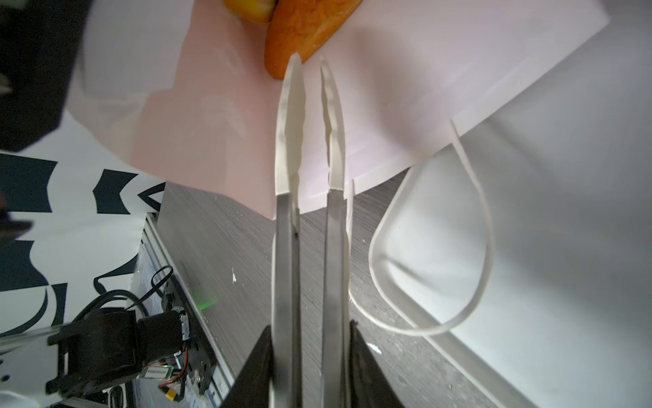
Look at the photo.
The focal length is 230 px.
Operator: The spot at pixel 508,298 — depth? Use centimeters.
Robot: approximately 13.1 centimeters
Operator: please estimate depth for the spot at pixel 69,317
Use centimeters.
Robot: approximately 54.2 centimeters
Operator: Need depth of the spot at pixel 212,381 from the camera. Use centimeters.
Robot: approximately 33.5 centimeters
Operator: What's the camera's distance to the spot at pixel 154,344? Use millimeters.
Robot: approximately 334 millimeters
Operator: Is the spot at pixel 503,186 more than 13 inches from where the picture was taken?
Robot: no
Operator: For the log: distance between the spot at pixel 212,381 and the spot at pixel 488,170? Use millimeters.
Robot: approximately 414 millimeters
